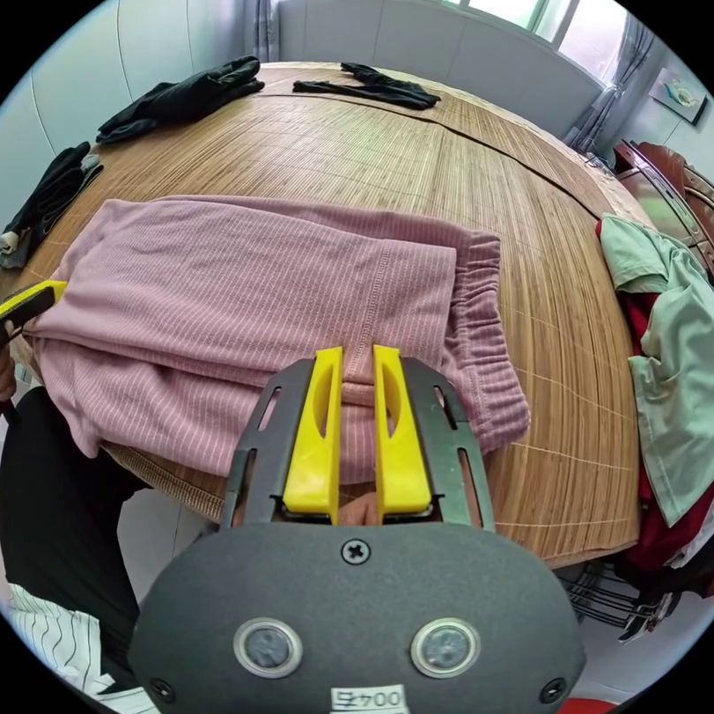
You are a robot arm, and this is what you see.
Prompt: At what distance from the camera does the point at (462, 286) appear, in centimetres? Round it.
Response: approx. 18cm

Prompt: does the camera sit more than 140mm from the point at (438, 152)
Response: yes

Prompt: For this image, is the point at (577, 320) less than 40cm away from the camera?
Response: yes

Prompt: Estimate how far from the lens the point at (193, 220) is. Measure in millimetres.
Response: approx. 187mm

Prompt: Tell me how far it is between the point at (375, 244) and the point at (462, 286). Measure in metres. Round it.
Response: approx. 0.08m

